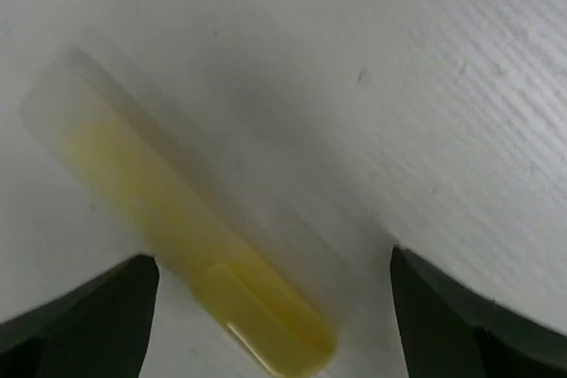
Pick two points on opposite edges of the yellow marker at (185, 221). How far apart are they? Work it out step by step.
True size ≈ 12.2 cm
Edge pixels: (43, 76), (324, 362)
Apparent size = √((324 - 43)² + (362 - 76)²) = 401 px
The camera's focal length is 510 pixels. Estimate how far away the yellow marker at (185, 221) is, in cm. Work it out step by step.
Depth = focal length × true size / apparent size = 510 × 12.2 / 401 = 15.5 cm
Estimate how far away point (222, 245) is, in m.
0.15
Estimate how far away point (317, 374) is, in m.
0.16
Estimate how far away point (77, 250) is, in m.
0.16
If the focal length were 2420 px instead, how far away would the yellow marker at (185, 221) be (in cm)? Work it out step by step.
Depth = focal length × true size / apparent size = 2420 × 12.2 / 401 = 73.6 cm
